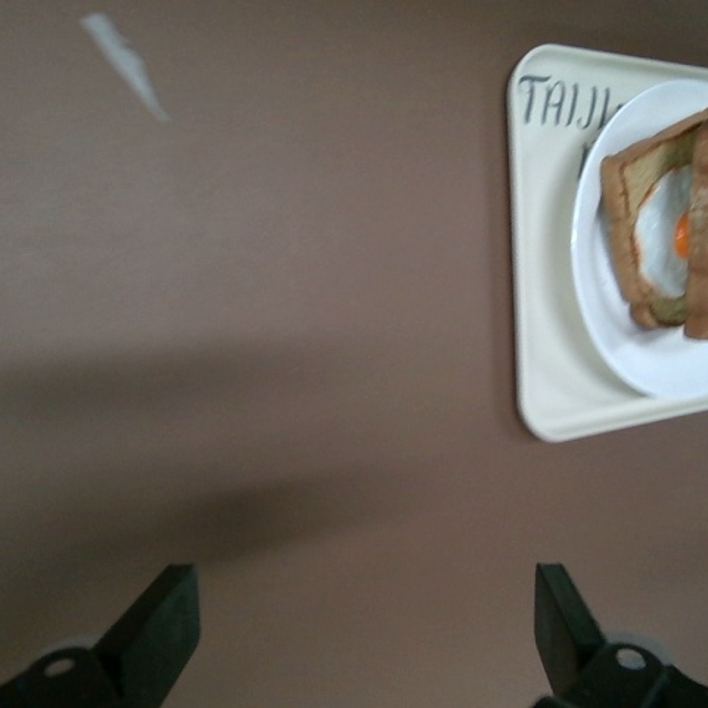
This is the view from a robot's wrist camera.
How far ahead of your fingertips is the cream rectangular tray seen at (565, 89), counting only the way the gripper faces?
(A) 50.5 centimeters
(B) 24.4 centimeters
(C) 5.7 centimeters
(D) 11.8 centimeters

B

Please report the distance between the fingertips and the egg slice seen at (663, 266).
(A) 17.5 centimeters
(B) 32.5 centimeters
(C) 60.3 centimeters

B

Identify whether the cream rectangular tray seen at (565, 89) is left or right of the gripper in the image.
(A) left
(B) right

B

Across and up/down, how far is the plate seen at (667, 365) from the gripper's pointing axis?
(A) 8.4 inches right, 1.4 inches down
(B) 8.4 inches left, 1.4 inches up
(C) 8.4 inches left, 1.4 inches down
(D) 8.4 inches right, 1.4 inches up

D

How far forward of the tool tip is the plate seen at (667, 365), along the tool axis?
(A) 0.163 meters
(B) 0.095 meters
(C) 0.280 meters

C

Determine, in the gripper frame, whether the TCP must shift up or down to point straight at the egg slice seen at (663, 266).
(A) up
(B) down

A

